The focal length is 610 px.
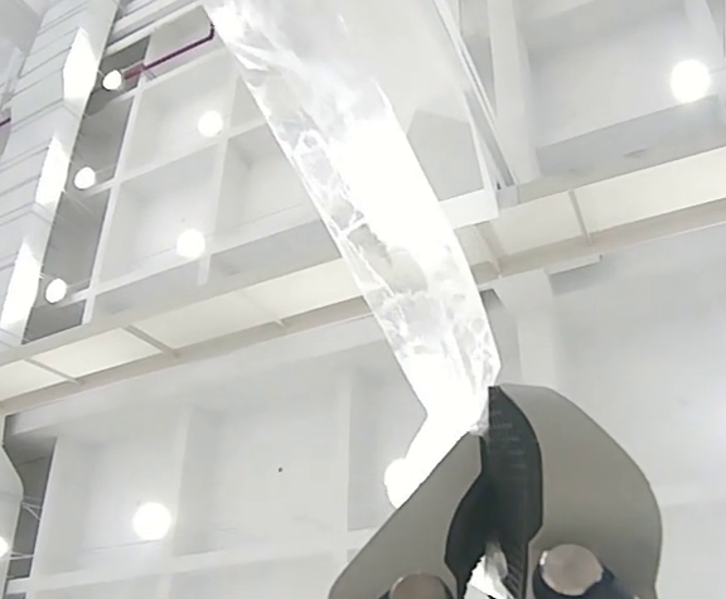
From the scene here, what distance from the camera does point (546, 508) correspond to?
0.287 feet

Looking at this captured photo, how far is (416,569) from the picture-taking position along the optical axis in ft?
0.28

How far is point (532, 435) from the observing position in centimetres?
9.9

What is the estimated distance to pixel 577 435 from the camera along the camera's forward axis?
98mm

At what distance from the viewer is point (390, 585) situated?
0.08 meters

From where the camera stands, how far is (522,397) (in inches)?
4.28

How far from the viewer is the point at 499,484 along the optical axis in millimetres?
101
